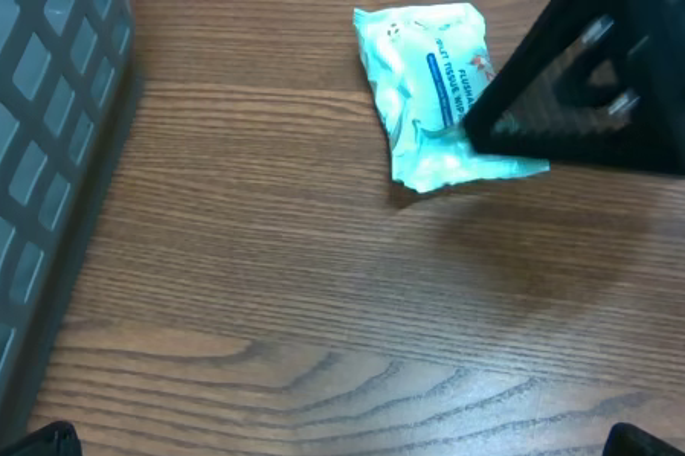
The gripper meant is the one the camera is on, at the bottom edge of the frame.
[request] left/right distance from the fingertips to the packet
[reply] Right 4.7 cm
[request] How much further along its pointing direction must the tool tip go to reach the level of the packet?
[reply] 22.9 cm
